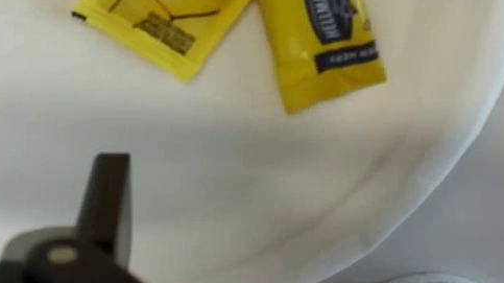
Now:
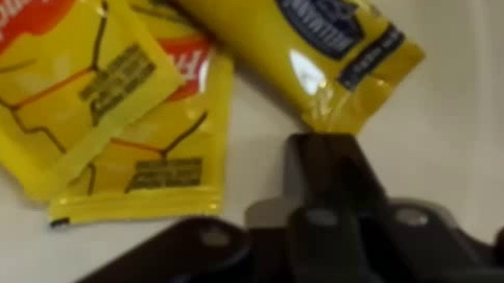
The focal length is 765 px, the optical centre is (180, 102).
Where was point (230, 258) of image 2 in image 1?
on the gripper
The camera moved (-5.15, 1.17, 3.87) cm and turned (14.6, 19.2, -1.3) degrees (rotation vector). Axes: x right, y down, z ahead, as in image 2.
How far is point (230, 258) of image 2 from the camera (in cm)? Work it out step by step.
Same point in image 1: it moves with the camera, so can't triangulate
Estimated depth ~ 11.6 cm
